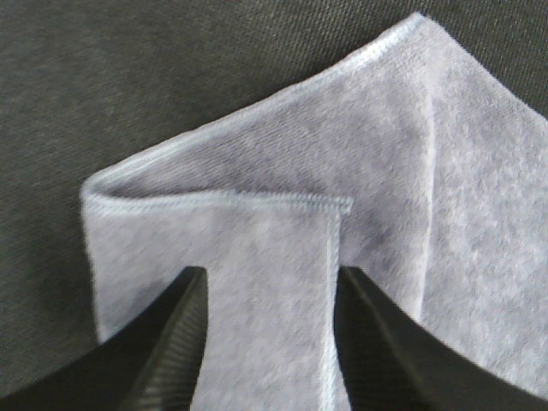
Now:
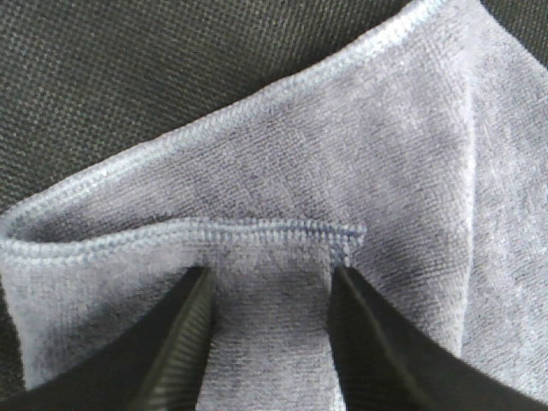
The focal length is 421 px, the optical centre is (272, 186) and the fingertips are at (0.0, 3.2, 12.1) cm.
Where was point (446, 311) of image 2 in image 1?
[410, 261]
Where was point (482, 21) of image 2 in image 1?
[445, 44]
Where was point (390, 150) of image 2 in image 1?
[371, 140]
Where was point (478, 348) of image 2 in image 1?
[441, 300]
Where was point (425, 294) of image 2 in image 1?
[394, 249]
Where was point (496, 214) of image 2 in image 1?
[457, 194]
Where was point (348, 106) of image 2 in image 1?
[340, 107]
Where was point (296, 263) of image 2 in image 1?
[300, 227]
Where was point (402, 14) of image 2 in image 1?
[379, 39]
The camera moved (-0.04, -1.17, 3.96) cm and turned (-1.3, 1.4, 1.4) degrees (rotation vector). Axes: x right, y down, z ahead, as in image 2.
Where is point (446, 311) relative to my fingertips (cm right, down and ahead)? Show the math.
Same point in image 1: (410, 261)
Lens distortion: small
Corrected for the turn = (410, 261) rotated by (1.3, -1.4, -1.4) degrees = (400, 247)
Parallax in y = 247 - 311 = -64 px
Pixels from centre = 247 - 186 = 61 px
Depth = (focal length * move down - pixels from centre * move ahead) / parallax = (421 * (-1.17) - 61 * 3.96) / (-64) = (-492.57 - 241.56) / (-64) = -734.13 / (-64) = 11.5 cm
Right of the camera = (x - centre x) * depth / focal length = (446 - 272) * 11.5 / 421 = 4.8 cm
Down from the camera = (y - centre y) * depth / focal length = (311 - 186) * 11.5 / 421 = 3.4 cm
From the fingertips = (right, down, depth) - fingertips = (4.8, 3.4, 11.5) - (0.0, 3.2, 12.1) = (4.8, 0.2, -0.6) cm
Between the fingers? maybe
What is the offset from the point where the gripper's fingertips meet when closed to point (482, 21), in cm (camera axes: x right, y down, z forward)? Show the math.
Same point in image 1: (445, 44)
Lens distortion: small
Corrected for the turn = (445, 44) rotated by (1.3, -1.4, -1.4) degrees = (431, 31)
Parallax in x = 431 - 482 = -51 px
Pixels from centre = 431 - 272 = 159 px
Depth = (focal length * move right - pixels from centre * move ahead) / parallax = (421 * (-0.04) - 159 * 3.96) / (-51) = (-16.84 - 629.64) / (-51) = -646.48 / (-51) = 12.7 cm
Right of the camera = (x - centre x) * depth / focal length = (482 - 272) * 12.7 / 421 = 6.3 cm
Down from the camera = (y - centre y) * depth / focal length = (21 - 186) * 12.7 / 421 = -5.0 cm
From the fingertips = (right, down, depth) - fingertips = (6.3, -5.0, 12.7) - (0.0, 3.2, 12.1) = (6.3, -8.2, 0.6) cm
Between the fingers? no
